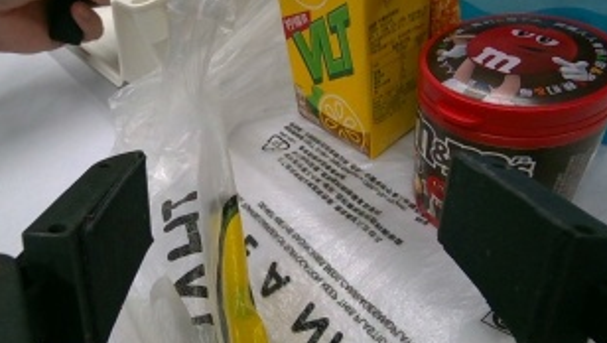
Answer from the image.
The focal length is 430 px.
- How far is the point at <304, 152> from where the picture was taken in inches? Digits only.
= 9.6
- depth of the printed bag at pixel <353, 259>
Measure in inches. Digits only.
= 7.5
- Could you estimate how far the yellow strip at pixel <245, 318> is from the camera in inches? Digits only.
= 5.1
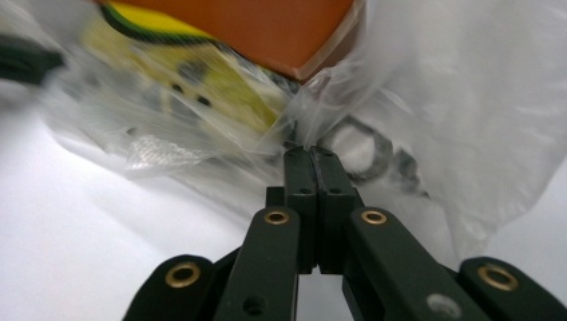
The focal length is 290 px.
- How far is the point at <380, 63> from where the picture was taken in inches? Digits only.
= 5.6
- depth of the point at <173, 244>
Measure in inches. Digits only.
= 5.1
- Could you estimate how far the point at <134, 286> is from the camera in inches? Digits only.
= 4.8
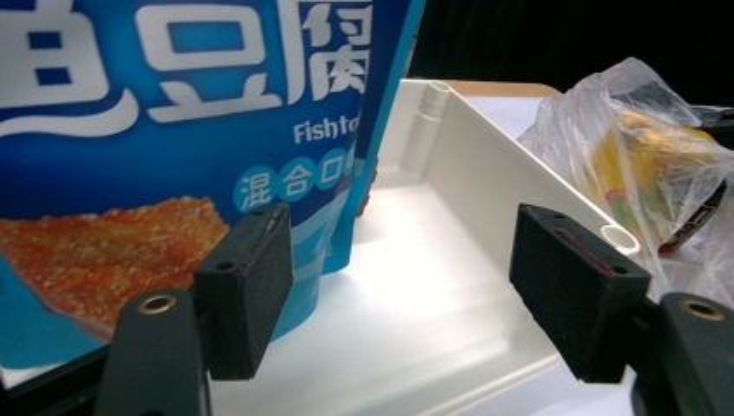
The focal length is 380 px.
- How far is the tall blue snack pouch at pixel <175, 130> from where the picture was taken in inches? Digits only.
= 4.1
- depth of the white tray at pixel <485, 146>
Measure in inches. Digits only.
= 10.6
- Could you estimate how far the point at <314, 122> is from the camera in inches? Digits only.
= 5.1
